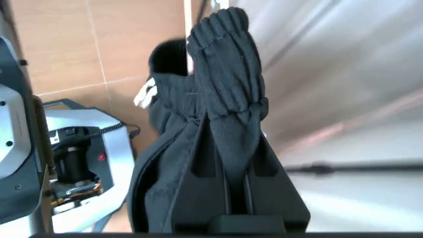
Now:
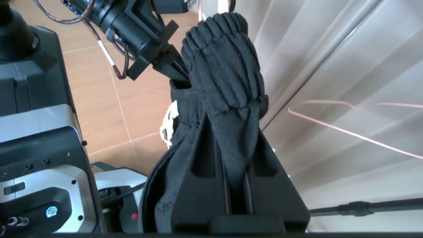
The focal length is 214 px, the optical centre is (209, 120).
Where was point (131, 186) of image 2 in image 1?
[100, 128]
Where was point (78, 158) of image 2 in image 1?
[13, 78]
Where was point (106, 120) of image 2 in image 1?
[79, 57]
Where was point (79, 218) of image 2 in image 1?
[8, 144]
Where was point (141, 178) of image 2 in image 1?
[112, 120]
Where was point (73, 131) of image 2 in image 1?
[5, 45]
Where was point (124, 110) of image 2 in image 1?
[100, 48]
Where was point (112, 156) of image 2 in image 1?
[84, 96]
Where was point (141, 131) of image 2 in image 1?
[117, 74]
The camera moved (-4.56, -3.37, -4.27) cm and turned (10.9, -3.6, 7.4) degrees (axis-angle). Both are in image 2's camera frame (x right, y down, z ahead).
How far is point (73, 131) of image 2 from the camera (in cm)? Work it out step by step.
Same point in image 1: (5, 45)
Lens distortion: small
Corrected for the turn = (5, 45) rotated by (-10.9, 3.6, -7.4) degrees = (31, 114)
Disparity in x = 31 - 73 = -42 px
Pixels from centre = 31 - 209 = -178 px
Depth = (focal length · move right - pixels from centre · move ahead) / disparity = (214 · (-4.56) - (-178) · (-4.27)) / (-42) = (-975.84 - 760.06) / (-42) = -1735.9 / (-42) = 41.3 cm
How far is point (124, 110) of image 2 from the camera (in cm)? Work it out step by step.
Same point in image 1: (100, 48)
Lens distortion: small
Corrected for the turn = (100, 48) rotated by (-10.9, 3.6, -7.4) degrees = (115, 105)
Disparity in x = 115 - 124 = -9 px, too small to triangulate
Estimated depth ≈ 140.7 cm
